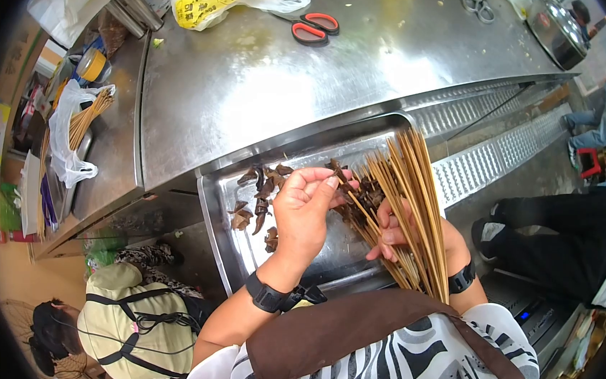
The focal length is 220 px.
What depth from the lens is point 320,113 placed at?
0.285m

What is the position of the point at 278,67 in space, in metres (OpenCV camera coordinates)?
(-0.040, -0.185, 0.298)

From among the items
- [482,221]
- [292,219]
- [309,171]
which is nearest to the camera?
[292,219]

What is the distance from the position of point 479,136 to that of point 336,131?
118.3 cm

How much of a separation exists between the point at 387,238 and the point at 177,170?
32.4cm

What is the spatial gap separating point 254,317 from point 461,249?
0.296 m

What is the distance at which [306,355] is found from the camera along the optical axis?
17.5 centimetres

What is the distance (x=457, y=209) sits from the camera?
0.969 m

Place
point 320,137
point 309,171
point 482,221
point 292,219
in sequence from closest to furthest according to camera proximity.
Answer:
point 292,219
point 309,171
point 320,137
point 482,221

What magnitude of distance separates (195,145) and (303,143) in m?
0.186

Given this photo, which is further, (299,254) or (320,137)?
(320,137)

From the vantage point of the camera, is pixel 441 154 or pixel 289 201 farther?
pixel 441 154

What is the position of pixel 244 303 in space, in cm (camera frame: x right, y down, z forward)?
(-7.6, 14.7, 25.1)

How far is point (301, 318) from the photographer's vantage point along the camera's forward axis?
0.224 m

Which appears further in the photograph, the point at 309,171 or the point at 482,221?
the point at 482,221

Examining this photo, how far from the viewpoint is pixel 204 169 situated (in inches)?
14.00

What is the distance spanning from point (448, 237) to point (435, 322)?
11.4cm

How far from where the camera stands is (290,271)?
244 mm

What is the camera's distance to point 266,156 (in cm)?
40.0

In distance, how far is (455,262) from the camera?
0.247 metres

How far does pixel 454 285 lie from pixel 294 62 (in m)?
0.418

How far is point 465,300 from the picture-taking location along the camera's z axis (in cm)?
24.4

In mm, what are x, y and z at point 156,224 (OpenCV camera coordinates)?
(-790, 192, 987)
